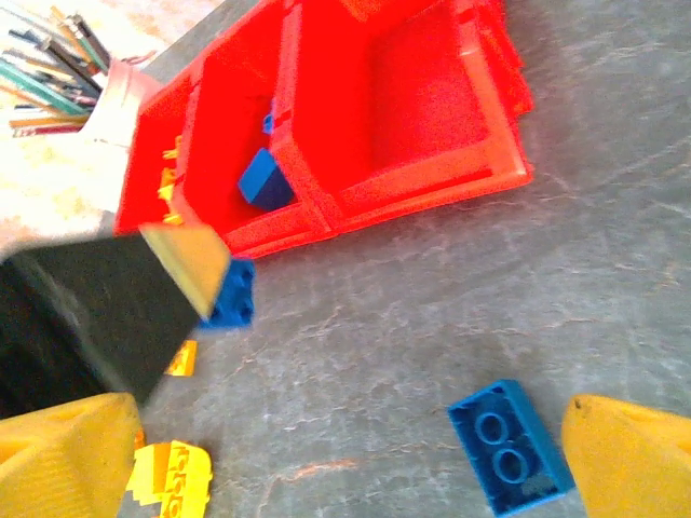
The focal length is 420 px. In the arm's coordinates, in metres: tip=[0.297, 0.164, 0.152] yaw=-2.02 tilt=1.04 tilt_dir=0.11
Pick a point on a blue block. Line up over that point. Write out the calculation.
Blue block: at (522, 469)
Going straight down, the gripper lands at: (553, 414)
Error right in the image ≈ -0.012 m
Error up in the image ≈ -0.022 m
Image right, in the arm's axes = (cos(yaw), sin(yaw)) = (cos(-2.02), sin(-2.02)) = (-0.434, -0.901)
Image up, in the arm's axes = (-sin(yaw), cos(yaw)) = (0.901, -0.434)
Move = error right × image right + error up × image up = -0.012 × (-0.434, -0.901) + (-0.022) × (0.901, -0.434) = (-0.015, 0.020) m
New position = tip + move = (0.297, 0.164) + (-0.015, 0.020) = (0.282, 0.184) m
Length of the move = √((-0.015)² + 0.020²) = 0.025 m
Already lined up (within 0.02 m)? 0.025 ≥ 0.02, so no
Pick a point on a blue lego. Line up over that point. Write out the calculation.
Blue lego: at (233, 310)
Going straight down, the gripper lands at: (553, 414)
Error right in the image ≈ -0.080 m
Error up in the image ≈ 0.040 m
Image right, in the arm's axes = (cos(yaw), sin(yaw)) = (cos(-2.02), sin(-2.02)) = (-0.434, -0.901)
Image up, in the arm's axes = (-sin(yaw), cos(yaw)) = (0.901, -0.434)
Move = error right × image right + error up × image up = -0.080 × (-0.434, -0.901) + 0.040 × (0.901, -0.434) = (0.071, 0.055) m
New position = tip + move = (0.297, 0.164) + (0.071, 0.055) = (0.368, 0.219) m
Length of the move = √(0.071² + 0.055²) = 0.090 m
Already lined up (within 0.02 m)? 0.090 ≥ 0.02, so no
